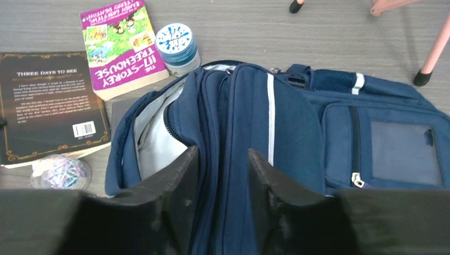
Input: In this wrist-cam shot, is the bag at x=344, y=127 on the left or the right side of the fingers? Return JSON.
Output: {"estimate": "right"}
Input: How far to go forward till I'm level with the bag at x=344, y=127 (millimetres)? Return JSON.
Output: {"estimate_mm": 116}
